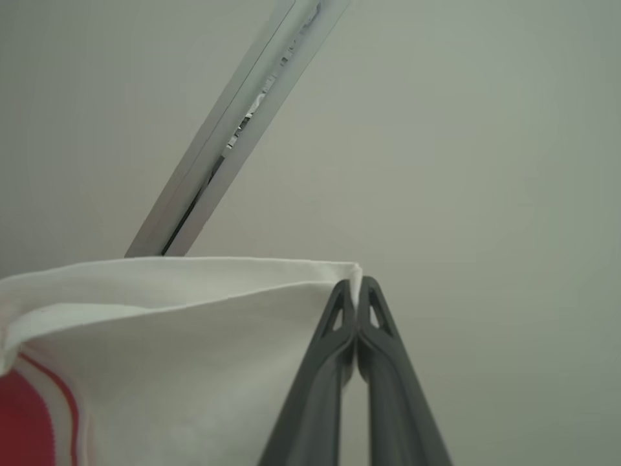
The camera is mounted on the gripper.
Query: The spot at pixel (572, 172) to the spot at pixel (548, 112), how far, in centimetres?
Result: 7.8 cm
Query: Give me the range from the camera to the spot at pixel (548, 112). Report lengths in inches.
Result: 14.1 in
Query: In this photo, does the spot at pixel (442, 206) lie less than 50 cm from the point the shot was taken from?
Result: yes
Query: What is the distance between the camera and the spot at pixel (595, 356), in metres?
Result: 0.322 m
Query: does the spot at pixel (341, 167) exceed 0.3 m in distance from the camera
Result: yes
